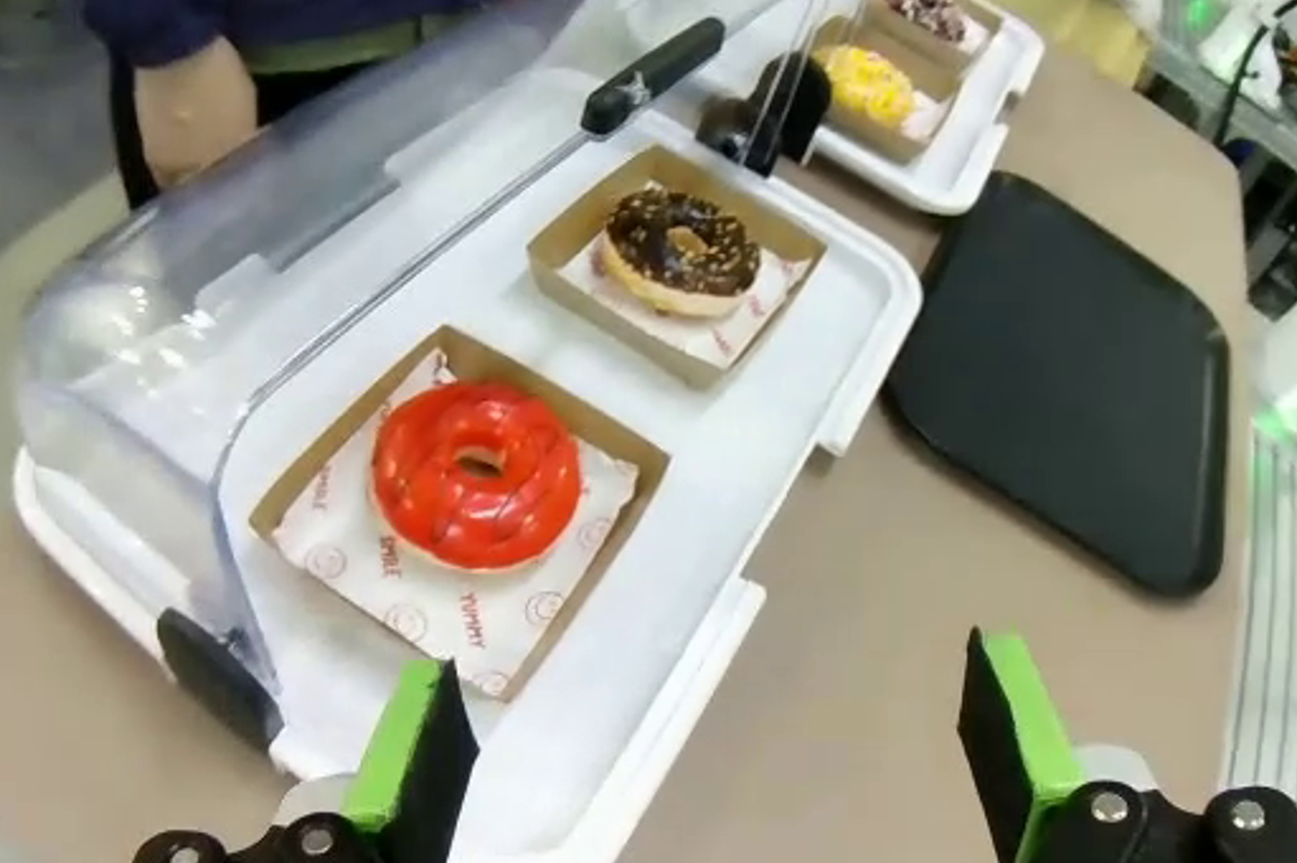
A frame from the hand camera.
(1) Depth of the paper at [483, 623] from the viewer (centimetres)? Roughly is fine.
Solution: 38 cm
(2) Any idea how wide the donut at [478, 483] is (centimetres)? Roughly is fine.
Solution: 9 cm
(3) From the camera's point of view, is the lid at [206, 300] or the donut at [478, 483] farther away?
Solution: the donut
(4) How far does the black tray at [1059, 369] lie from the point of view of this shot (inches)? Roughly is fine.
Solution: 23 in
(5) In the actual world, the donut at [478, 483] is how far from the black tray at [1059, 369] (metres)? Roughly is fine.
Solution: 0.42 m
